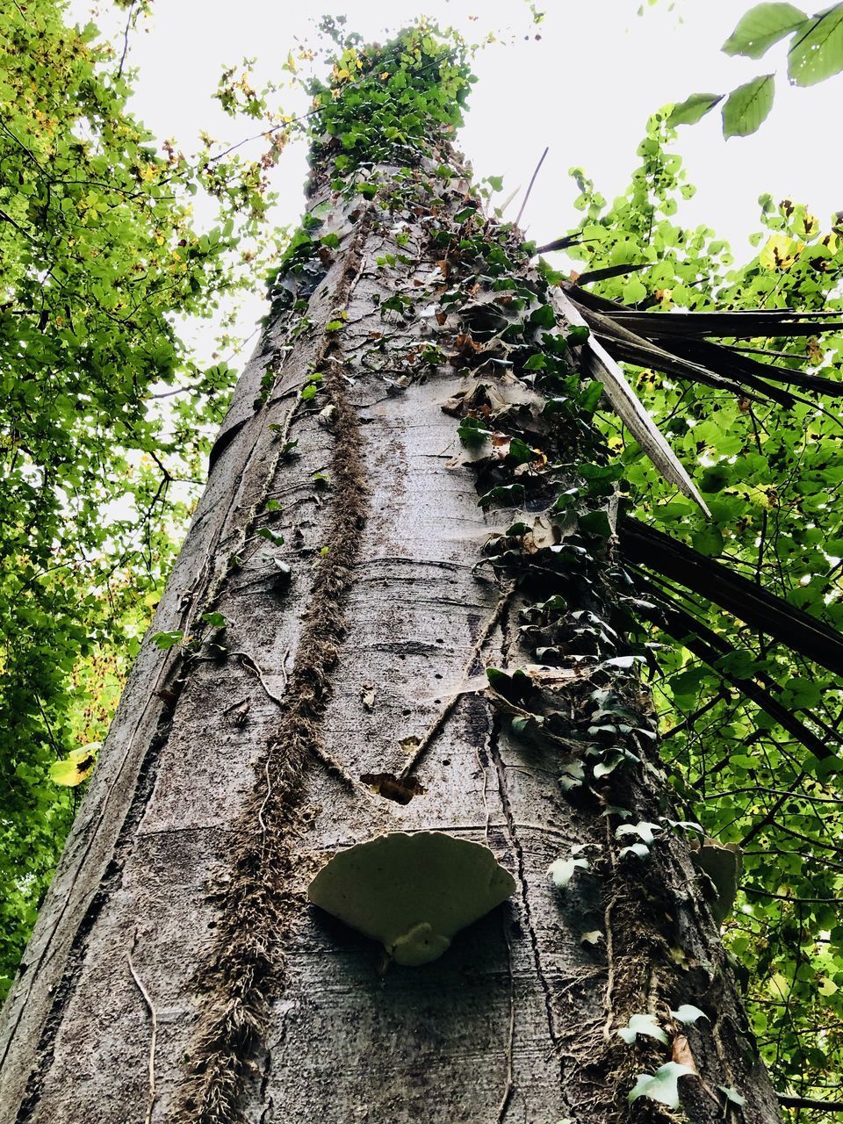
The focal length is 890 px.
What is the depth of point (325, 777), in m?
1.00
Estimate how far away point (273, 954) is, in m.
0.84
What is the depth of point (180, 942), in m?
0.88
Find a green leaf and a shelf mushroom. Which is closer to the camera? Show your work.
Green leaf: pixel (661, 1084), depth ≈ 75.3 cm
Shelf mushroom: pixel (412, 890), depth ≈ 84.5 cm
Compare the depths: 75.3 < 84.5
Answer: green leaf
